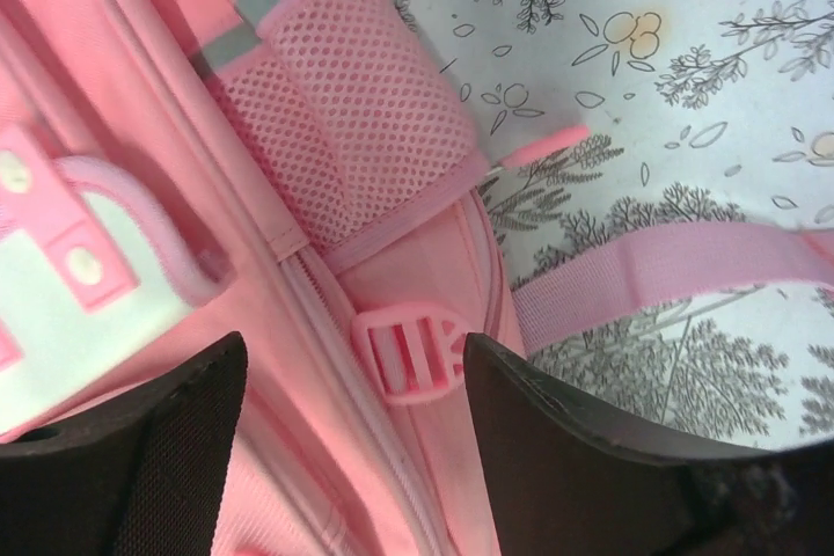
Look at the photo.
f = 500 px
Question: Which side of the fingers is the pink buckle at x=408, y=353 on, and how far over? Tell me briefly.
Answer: Around 0.7 inches to the right.

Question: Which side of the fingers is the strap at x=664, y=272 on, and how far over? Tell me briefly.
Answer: Around 4.1 inches to the right.

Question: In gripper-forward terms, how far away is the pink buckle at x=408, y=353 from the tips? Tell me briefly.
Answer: Estimated 0.3 inches.

